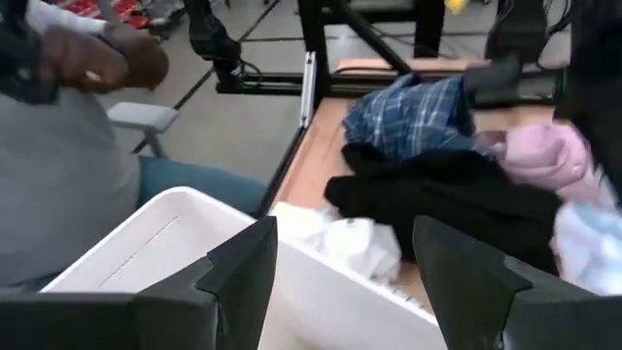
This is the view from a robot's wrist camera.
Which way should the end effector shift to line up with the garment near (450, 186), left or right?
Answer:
Hmm, right.
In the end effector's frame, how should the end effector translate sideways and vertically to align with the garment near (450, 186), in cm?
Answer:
It's 15.7 centimetres right and 9.2 centimetres down in the gripper's frame.
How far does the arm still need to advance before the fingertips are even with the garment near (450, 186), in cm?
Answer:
The garment near (450, 186): 26.8 centimetres.
